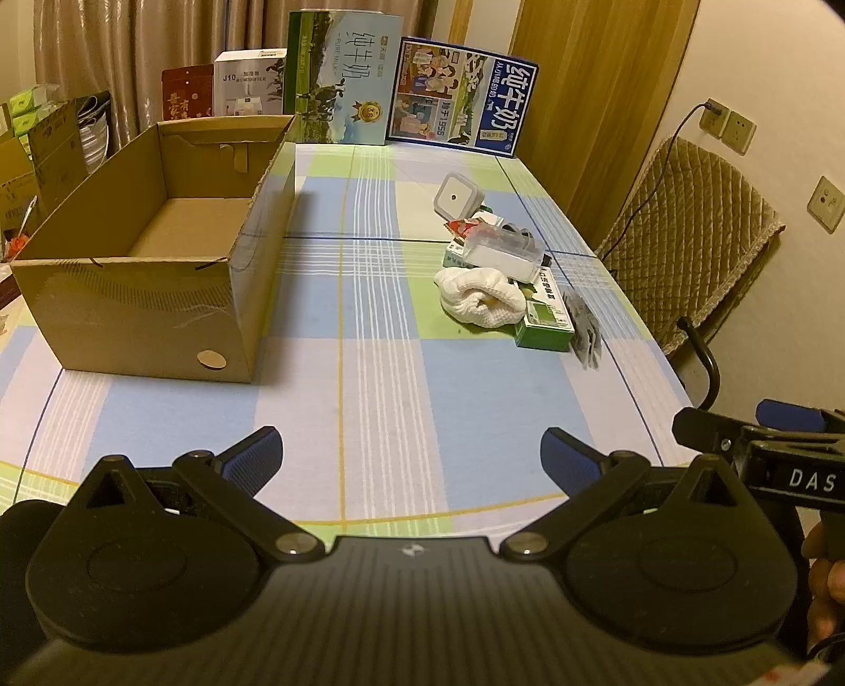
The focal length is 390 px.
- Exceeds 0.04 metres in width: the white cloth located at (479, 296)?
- Yes
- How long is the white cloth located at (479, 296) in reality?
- 0.086 metres
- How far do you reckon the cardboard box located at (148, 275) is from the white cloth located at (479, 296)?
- 0.300 metres
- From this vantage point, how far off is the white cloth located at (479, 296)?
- 0.392 metres
